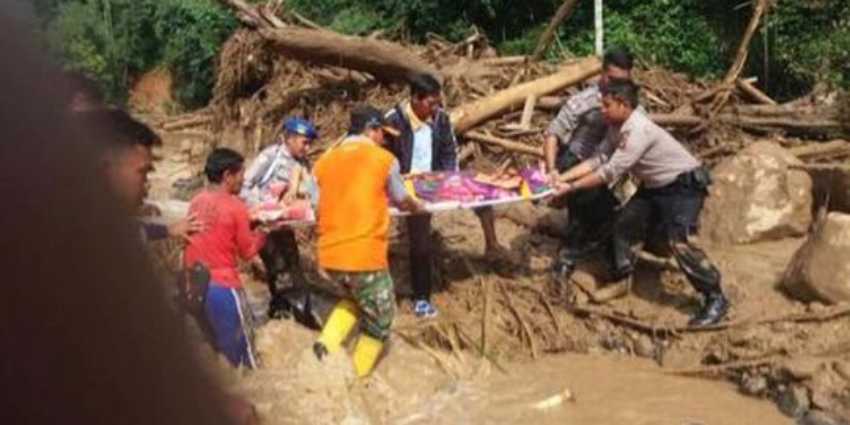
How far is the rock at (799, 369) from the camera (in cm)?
693.0
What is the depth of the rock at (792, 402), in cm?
680.1
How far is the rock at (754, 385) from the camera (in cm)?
712.5
